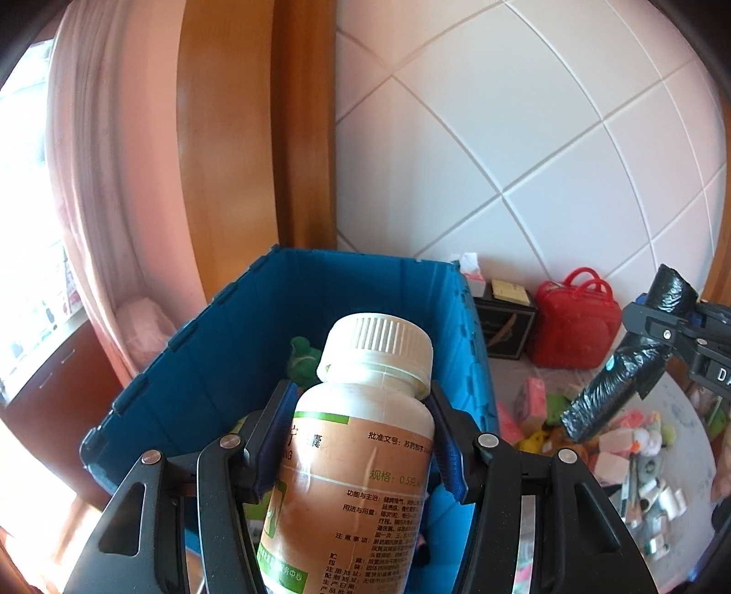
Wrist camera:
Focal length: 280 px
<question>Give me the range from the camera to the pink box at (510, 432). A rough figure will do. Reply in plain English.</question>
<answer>The image puts the pink box at (510, 432) at a depth of 49 cm.</answer>
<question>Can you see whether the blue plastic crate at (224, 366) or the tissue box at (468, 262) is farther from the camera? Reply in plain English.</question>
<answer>Seen from the camera, of the blue plastic crate at (224, 366) and the tissue box at (468, 262) the further one is the tissue box.</answer>
